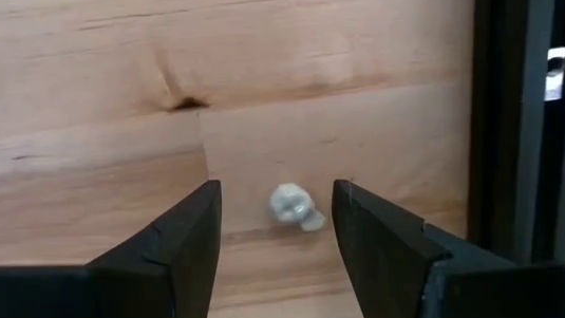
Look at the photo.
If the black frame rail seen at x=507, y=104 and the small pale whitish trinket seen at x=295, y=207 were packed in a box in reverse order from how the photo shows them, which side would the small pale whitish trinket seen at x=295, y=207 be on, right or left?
Right
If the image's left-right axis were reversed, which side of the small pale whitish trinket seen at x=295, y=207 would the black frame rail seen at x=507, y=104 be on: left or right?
Left
